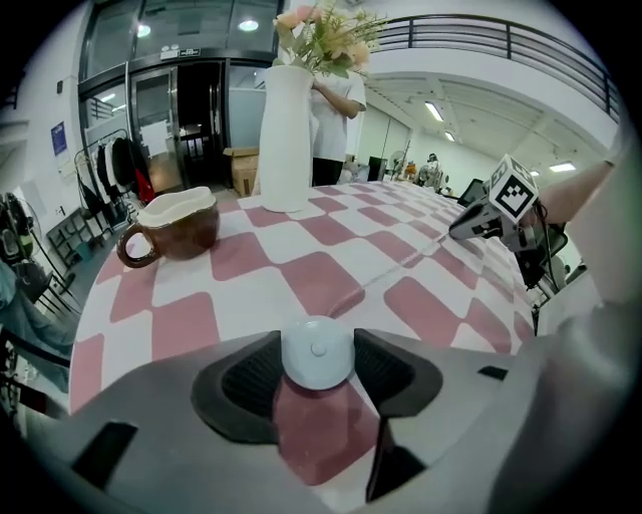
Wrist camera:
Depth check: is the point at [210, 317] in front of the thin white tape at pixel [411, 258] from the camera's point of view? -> Yes
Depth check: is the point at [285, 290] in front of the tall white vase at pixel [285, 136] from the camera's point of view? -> Yes
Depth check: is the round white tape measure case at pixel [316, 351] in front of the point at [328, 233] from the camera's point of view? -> Yes
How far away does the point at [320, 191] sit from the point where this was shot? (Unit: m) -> 0.393 metres, roughly.
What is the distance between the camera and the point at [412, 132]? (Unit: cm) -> Roughly 375.8 centimetres.
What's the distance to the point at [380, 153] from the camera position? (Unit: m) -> Looks like 3.931 metres.
